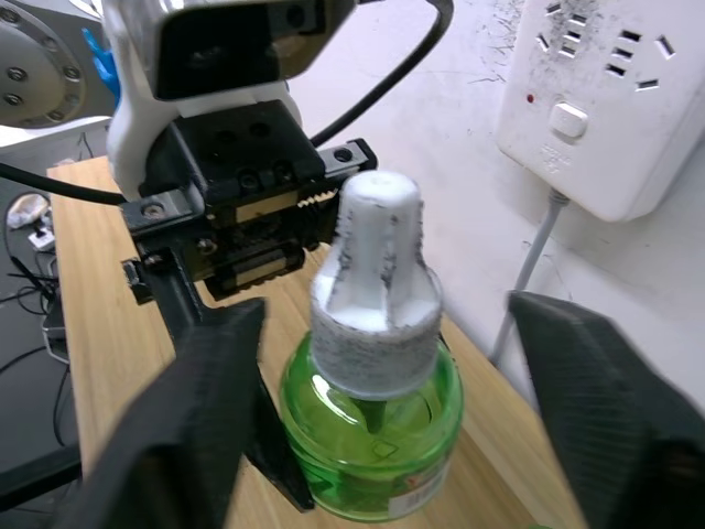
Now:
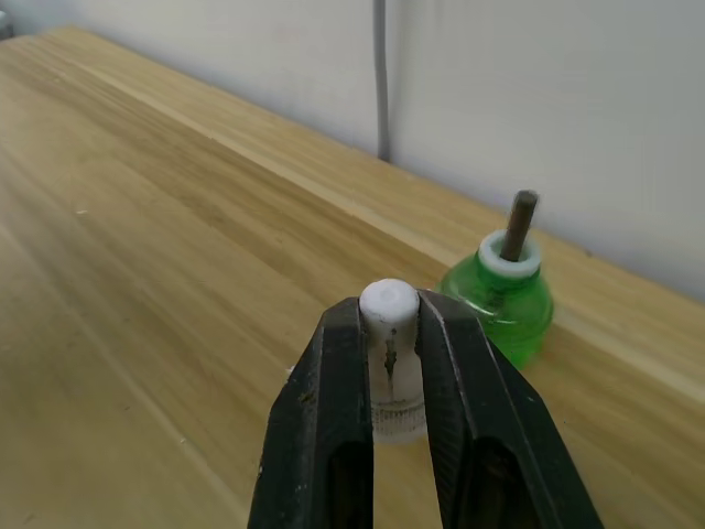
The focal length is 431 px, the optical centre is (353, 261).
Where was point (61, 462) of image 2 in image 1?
out of view
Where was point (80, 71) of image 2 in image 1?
hidden
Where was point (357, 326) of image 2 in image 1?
on the gripper
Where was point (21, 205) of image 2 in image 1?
hidden
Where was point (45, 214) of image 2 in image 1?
hidden
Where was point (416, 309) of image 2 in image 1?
on the gripper
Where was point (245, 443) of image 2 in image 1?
out of view
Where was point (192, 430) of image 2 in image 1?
out of view
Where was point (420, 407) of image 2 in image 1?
on the gripper
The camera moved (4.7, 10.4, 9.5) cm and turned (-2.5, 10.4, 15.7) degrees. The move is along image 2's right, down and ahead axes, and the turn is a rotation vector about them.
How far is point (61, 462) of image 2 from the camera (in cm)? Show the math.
Same point in image 1: out of view, so can't triangulate
Depth ≈ 15.5 cm
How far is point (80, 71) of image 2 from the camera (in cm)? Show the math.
Same point in image 1: hidden, so can't triangulate
Depth ≈ 42.0 cm
